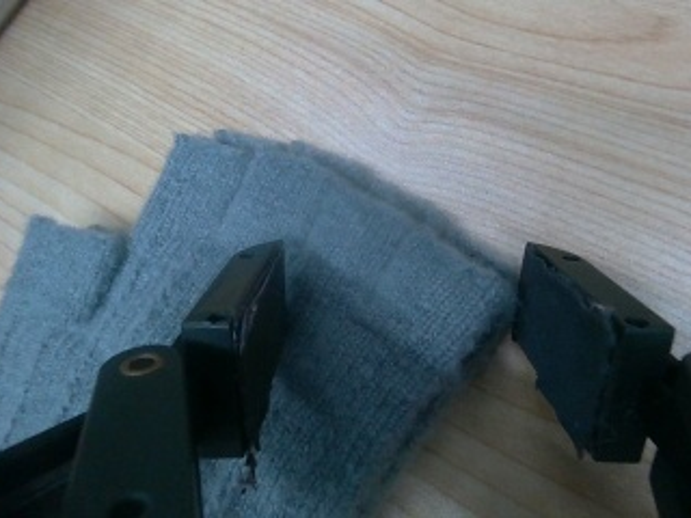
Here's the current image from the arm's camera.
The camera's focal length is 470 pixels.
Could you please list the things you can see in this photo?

A folded grey-blue knitted fabric item, two black gripper fingers and a light wooden surface.

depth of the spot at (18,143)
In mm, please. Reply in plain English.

Roughly 162 millimetres from the viewpoint.

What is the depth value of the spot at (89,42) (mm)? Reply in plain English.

Looks like 168 millimetres.

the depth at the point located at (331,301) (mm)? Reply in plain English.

Looks like 93 millimetres.

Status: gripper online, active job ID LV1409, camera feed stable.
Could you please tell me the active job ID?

The job ID is LV1409.

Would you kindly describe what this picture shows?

A black two-fingered gripper is positioned around part of a folded grey-blue knitted item lying on a pale wood-grain surface.

